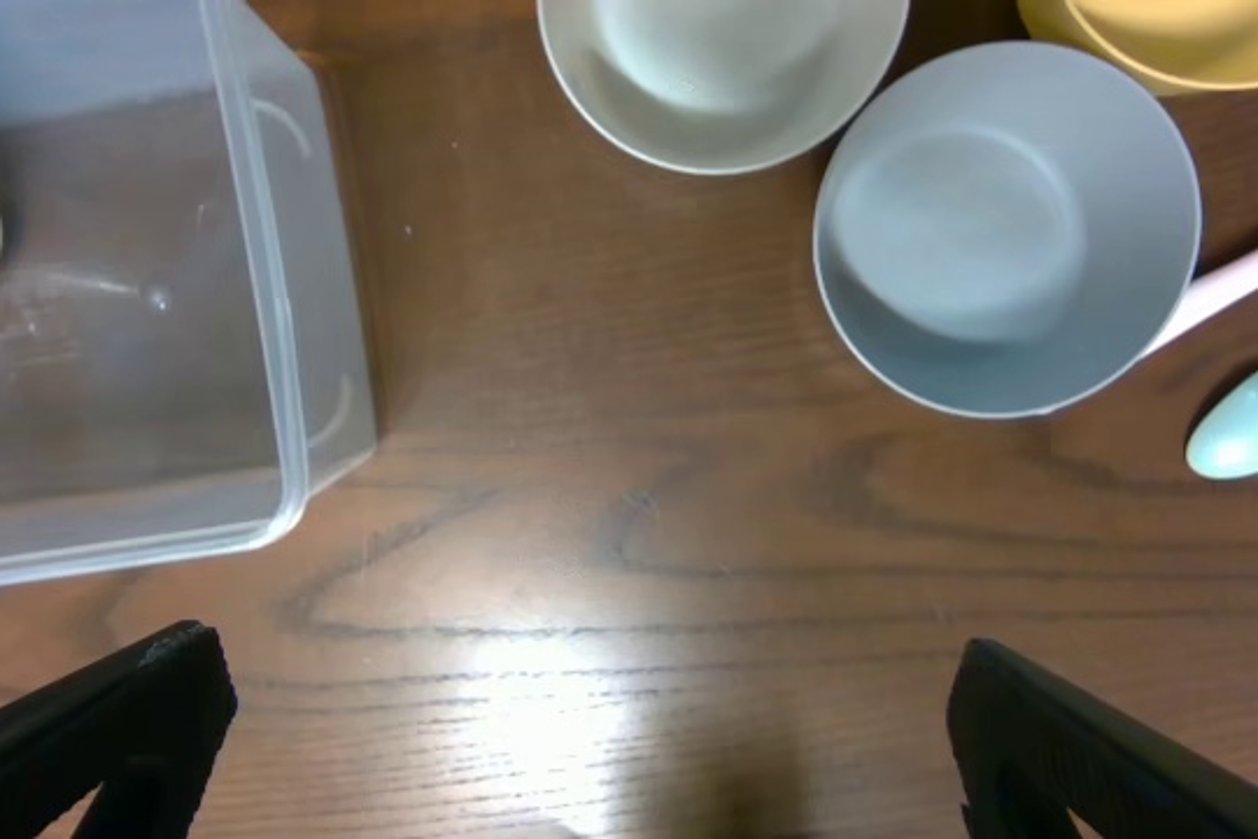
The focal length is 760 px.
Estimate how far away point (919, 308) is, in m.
0.291
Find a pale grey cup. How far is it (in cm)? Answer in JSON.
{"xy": [1007, 229], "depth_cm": 28.4}
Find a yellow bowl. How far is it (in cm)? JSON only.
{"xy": [1193, 45], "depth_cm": 27.2}
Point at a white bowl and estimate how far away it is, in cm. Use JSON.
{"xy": [716, 82], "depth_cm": 29.0}
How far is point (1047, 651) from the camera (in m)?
0.300
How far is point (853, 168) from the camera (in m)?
0.284
